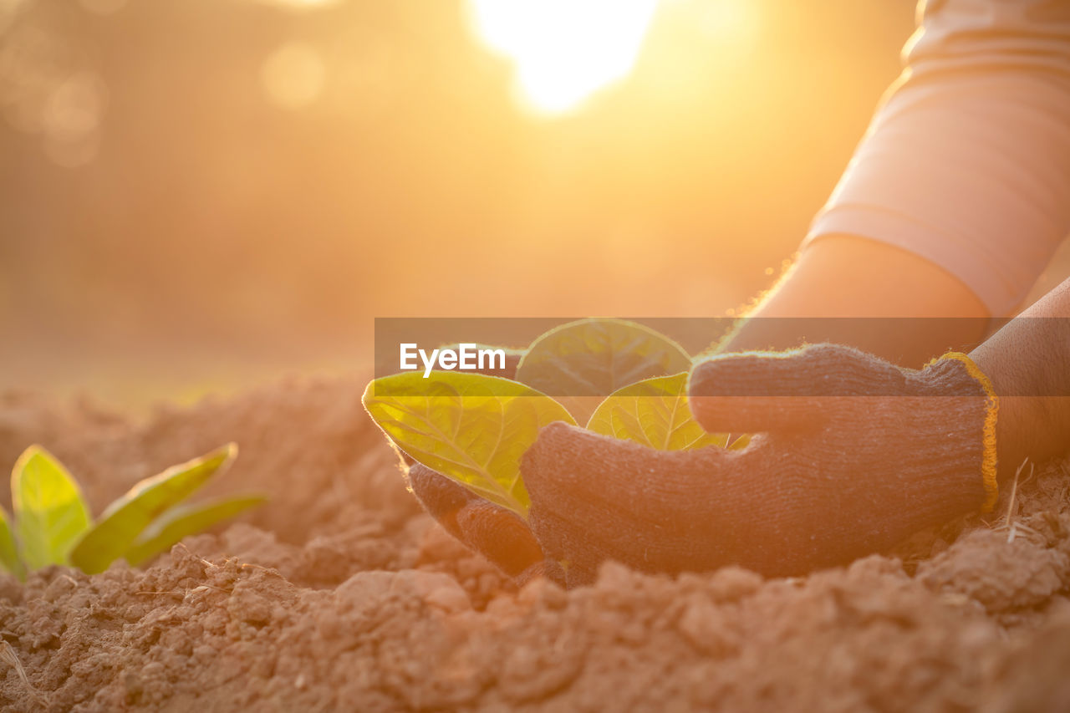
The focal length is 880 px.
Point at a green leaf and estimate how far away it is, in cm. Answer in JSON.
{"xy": [466, 427], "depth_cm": 32.2}
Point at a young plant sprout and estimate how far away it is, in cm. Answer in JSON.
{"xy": [517, 409], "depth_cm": 32.3}
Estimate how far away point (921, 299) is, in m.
0.451
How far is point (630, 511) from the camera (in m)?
0.302
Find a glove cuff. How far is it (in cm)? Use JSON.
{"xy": [986, 426], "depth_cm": 31.4}
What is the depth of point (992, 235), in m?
0.443
